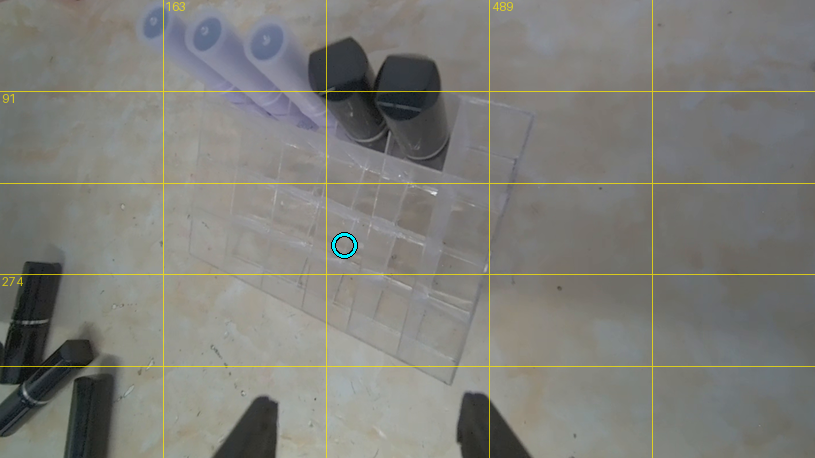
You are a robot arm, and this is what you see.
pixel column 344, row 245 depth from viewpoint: 21.3 cm
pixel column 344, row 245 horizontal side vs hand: Left
